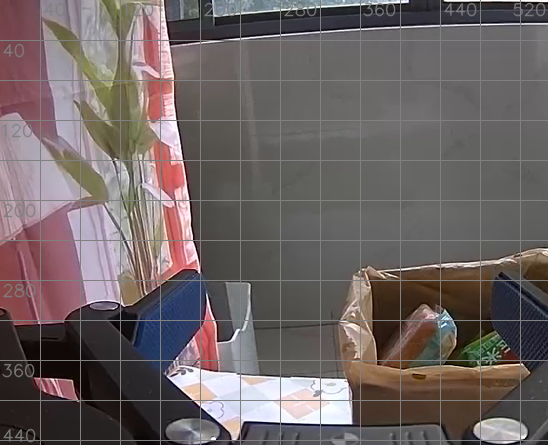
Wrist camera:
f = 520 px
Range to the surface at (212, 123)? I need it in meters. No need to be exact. Roughly 1.6 m.
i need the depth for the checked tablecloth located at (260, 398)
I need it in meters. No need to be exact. The depth is 0.7 m.
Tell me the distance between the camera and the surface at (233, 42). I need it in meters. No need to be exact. 1.5 m, roughly.
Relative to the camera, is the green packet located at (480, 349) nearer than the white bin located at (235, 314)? yes
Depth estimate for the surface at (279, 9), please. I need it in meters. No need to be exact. It's roughly 1.6 m from the lens.
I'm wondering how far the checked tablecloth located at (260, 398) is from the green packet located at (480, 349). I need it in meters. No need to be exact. It's about 0.4 m.
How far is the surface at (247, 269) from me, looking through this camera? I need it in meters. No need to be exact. Approximately 1.8 m.
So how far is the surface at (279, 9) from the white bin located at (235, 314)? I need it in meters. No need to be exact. approx 1.0 m
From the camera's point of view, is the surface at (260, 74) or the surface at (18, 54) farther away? The surface at (260, 74), it's more distant.
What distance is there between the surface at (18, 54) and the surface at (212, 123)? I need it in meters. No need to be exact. Looks like 1.1 m.
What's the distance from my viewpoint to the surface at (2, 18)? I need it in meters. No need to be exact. Close to 0.5 m.
